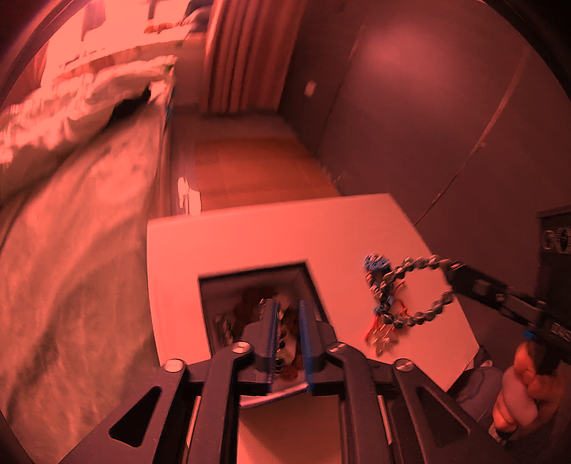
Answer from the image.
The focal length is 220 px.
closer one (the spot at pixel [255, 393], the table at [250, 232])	The spot at pixel [255, 393].
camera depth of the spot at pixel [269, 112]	148 centimetres.
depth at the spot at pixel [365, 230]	33 centimetres.
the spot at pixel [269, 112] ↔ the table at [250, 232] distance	159 centimetres.
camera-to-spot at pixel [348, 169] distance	97 centimetres.
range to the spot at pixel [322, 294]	25 centimetres.
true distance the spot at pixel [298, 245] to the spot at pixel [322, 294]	7 centimetres.
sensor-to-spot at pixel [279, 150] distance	119 centimetres.
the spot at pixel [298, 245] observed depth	28 centimetres.
